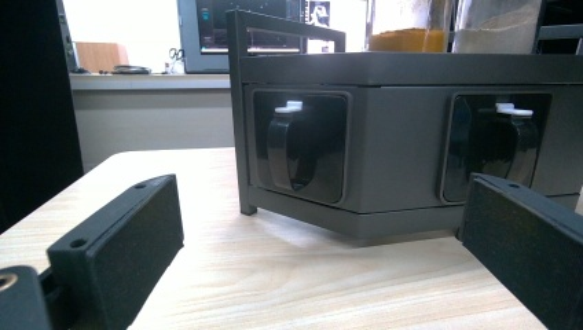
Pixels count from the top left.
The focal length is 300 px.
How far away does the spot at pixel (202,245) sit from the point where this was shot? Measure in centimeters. About 19.4 centimeters
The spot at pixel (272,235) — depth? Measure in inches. About 8.2 inches
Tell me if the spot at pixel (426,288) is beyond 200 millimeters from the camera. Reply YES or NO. NO
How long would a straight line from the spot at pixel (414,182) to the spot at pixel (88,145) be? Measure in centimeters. About 167.9 centimeters
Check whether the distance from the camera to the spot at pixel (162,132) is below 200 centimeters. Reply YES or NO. YES
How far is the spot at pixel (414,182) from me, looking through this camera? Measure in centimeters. About 18.1 centimeters
